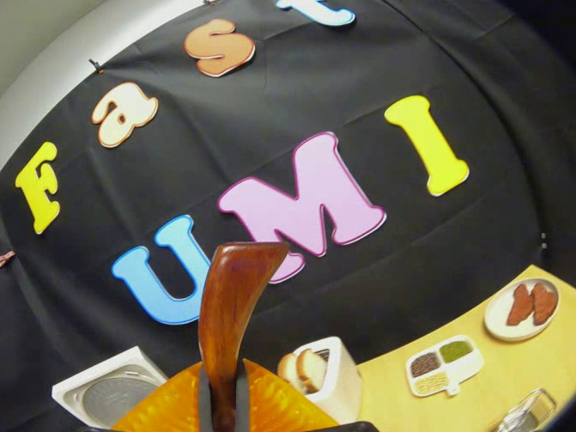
distance pixel (95, 358) and pixel (45, 277)
Report lengths in metres.
~0.34 m
Which sits further from the lens, pixel (45, 277) or pixel (69, 64)?
Pixel (69, 64)
Quick one: how much further out is pixel (261, 350) than pixel (379, 366)? Report lengths in metres.
~0.15 m
Estimate the camera's range to pixel (95, 358). Report lengths in metres.
~0.59 m
closer to camera: pixel (416, 350) or pixel (109, 207)?
Pixel (416, 350)
How far do you reckon pixel (69, 64) is from pixel (261, 350)? Report lengths in metres.
~1.41 m
If you measured straight from pixel (379, 366) to pixel (416, 350) with a ruler, what would you get? Report lengths in metres.
~0.10 m
